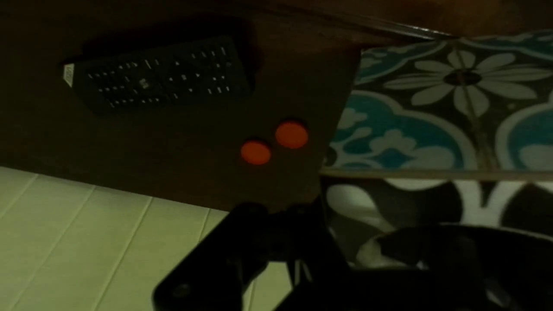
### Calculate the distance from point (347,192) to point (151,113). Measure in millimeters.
270 mm

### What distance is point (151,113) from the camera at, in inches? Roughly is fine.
13 in

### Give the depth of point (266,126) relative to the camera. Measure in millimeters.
318 mm

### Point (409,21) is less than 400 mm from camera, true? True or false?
true

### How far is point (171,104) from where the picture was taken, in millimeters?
286 mm

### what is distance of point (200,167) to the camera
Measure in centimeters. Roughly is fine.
38 cm

